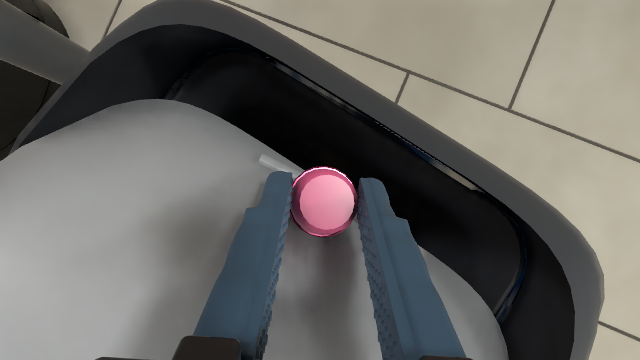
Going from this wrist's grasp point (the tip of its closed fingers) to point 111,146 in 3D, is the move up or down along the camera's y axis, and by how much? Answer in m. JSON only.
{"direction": "up", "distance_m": 0.021}

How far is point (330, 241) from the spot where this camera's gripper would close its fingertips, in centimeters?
2.8

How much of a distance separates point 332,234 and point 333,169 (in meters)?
0.033

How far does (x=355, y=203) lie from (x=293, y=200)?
28 millimetres

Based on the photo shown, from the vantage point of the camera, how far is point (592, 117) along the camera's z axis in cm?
65.0

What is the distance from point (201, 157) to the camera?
0.598 ft

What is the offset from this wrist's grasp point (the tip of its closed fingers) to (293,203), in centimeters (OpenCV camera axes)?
(-1.4, 0.6, -0.8)

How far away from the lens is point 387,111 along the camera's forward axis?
0.193m

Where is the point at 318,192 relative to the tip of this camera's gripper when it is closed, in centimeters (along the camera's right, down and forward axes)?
(-0.3, 0.0, -1.5)

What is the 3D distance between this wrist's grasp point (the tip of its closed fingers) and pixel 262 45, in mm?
88

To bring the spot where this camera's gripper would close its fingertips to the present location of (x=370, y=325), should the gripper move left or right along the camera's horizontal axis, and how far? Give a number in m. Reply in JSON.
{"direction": "right", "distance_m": 0.020}

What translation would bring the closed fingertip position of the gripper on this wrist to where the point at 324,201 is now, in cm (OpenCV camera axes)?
(0.0, 0.4, -1.5)

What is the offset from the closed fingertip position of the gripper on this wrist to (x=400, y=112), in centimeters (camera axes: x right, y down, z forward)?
(4.4, -4.4, 3.2)

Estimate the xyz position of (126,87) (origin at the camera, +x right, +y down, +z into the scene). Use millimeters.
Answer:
(-135, -65, 244)

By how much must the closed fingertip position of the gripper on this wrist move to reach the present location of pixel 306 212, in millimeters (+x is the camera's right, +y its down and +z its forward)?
(-8, 9, -16)

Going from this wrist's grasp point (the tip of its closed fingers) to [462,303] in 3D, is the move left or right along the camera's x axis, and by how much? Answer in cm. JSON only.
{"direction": "right", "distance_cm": 7.4}

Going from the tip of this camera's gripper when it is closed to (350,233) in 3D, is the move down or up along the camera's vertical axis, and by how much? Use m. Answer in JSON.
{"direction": "down", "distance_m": 0.024}

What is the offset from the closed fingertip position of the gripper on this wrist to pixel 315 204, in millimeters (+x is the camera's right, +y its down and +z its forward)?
(-4, 6, -15)

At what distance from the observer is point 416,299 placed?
0.090 meters

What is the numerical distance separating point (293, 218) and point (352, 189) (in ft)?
0.119
